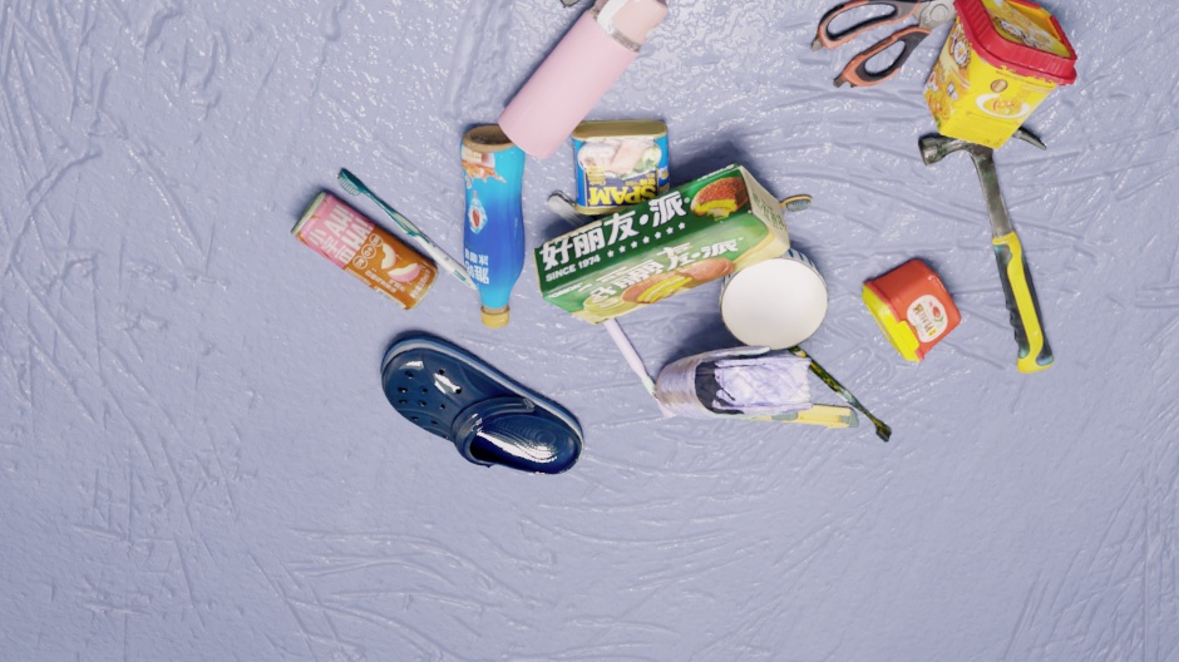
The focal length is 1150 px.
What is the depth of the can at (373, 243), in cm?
120.0
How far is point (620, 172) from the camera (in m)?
1.149
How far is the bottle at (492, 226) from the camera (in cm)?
119.5
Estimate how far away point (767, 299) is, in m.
1.214
